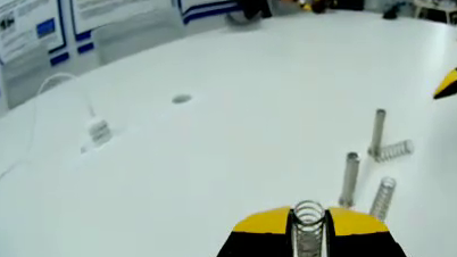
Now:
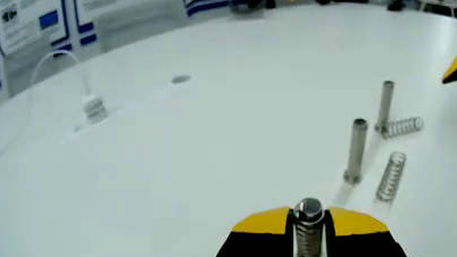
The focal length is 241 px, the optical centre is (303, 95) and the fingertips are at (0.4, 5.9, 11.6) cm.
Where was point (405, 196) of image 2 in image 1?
[396, 218]
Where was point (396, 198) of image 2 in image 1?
[386, 220]
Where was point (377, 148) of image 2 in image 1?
[370, 172]
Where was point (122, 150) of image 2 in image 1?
[130, 174]
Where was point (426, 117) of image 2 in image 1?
[417, 138]
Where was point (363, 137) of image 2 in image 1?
[355, 169]
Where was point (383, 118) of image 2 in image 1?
[376, 144]
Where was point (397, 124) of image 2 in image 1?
[389, 148]
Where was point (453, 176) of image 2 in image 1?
[440, 197]
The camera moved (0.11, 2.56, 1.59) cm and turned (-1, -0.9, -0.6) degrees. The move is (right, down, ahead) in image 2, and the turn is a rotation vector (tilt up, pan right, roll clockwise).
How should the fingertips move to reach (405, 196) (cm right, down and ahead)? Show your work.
Same point in image 1: (396, 218)
Lens distortion: too large to triangulate
Depth by eye ≈ 17.4 cm
Right of the camera ≈ 8.5 cm
Down from the camera ≈ 8.3 cm
Offset = (right, down, depth) - fingertips = (8.5, 8.3, 17.4) - (0.4, 5.9, 11.6) = (8.1, 2.4, 5.8) cm
Between the fingers? no
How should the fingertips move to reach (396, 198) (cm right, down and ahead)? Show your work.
Same point in image 1: (386, 220)
Lens distortion: too large to triangulate
Depth by eye ≈ 17.3 cm
Right of the camera ≈ 7.6 cm
Down from the camera ≈ 8.4 cm
Offset = (right, down, depth) - fingertips = (7.6, 8.4, 17.3) - (0.4, 5.9, 11.6) = (7.2, 2.5, 5.7) cm
Between the fingers? no
